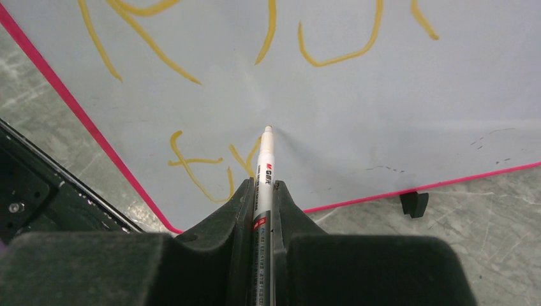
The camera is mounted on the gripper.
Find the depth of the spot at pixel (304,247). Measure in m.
around 0.034 metres
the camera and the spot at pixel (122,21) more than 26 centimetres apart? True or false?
false
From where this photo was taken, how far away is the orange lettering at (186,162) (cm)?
around 20.7 centimetres
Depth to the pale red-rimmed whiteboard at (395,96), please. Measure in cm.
around 19.8 centimetres
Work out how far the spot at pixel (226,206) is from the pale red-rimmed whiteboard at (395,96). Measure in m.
around 0.153 metres
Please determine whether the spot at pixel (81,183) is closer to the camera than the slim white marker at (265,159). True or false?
false
